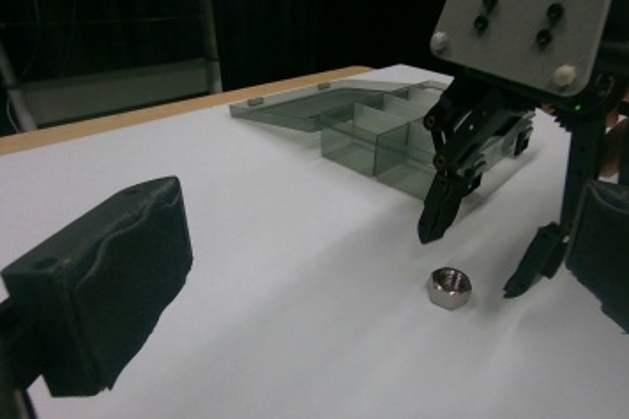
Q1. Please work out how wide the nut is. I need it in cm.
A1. 2.3 cm

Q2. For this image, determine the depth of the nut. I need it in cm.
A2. 20.3 cm

